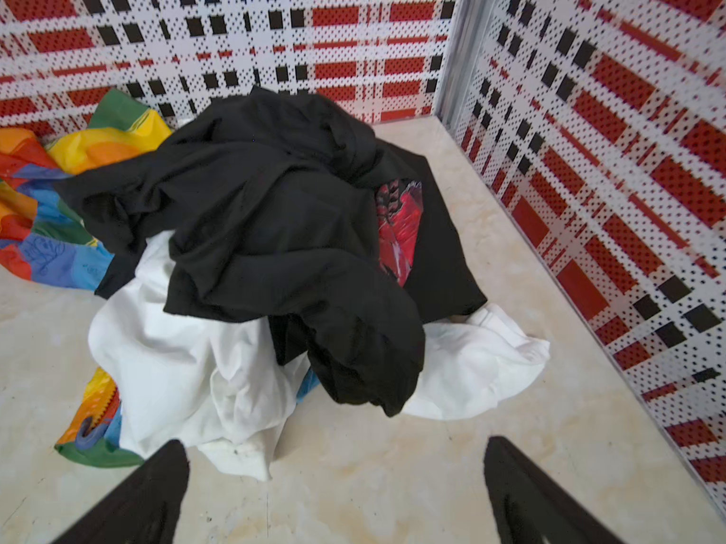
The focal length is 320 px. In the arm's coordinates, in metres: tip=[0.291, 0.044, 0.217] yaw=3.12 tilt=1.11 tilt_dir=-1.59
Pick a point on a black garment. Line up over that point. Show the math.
Black garment: pixel (259, 182)
Where the gripper would land: (335, 506)
Offset right in the image ≈ -0.043 m
Offset up in the image ≈ 0.134 m
Image right, in the arm's axes = (cos(yaw), sin(yaw)) = (cos(3.12), sin(3.12)) = (-1.000, 0.022)
Image up, in the arm's axes = (-sin(yaw), cos(yaw)) = (-0.022, -1.000)
Move = offset right × image right + offset up × image up = -0.043 × (-1.000, 0.022) + 0.134 × (-0.022, -1.000) = (0.040, -0.135) m
Goal = tip + move = (0.291, 0.044) + (0.040, -0.135) = (0.331, -0.091) m
Length of the move = √(0.040² + (-0.135)²) = 0.141 m
Lined up to begin with (within 0.02 m)? 0.141 ≥ 0.02, so no
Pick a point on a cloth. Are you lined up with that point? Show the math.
Cloth: pixel (484, 360)
Where the gripper would land: (335, 506)
Offset right in the image ≈ 0.125 m
Offset up in the image ≈ 0.091 m
Image right, in the arm's axes = (cos(yaw), sin(yaw)) = (cos(3.12), sin(3.12)) = (-1.000, 0.022)
Image up, in the arm's axes = (-sin(yaw), cos(yaw)) = (-0.022, -1.000)
Move = offset right × image right + offset up × image up = 0.125 × (-1.000, 0.022) + 0.091 × (-0.022, -1.000) = (-0.127, -0.088) m
Goal = tip + move = (0.291, 0.044) + (-0.127, -0.088) = (0.164, -0.044) m
Length of the move = √((-0.127)² + (-0.088)²) = 0.155 m
Lined up (within 0.02 m)? 0.155 ≥ 0.02, so no
